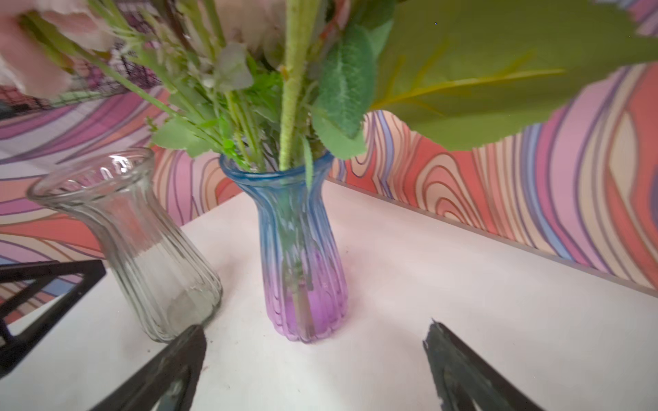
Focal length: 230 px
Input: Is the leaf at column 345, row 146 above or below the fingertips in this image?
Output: above
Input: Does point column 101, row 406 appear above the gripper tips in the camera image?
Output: no
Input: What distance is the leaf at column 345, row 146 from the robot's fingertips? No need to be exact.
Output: 8 cm
